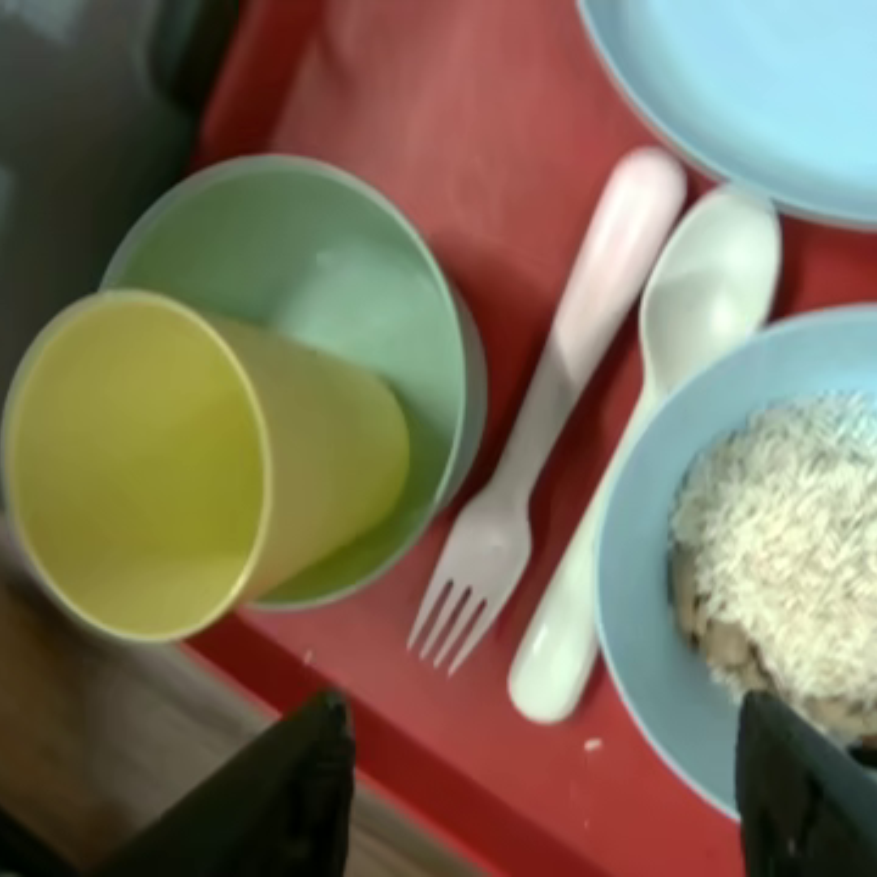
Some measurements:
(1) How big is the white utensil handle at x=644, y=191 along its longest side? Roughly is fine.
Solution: 10 cm
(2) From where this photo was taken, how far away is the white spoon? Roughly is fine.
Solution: 21 cm
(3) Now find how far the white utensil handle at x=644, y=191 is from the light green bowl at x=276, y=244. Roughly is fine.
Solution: 11 cm
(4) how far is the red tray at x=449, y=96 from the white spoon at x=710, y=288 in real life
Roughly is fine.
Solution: 10 cm
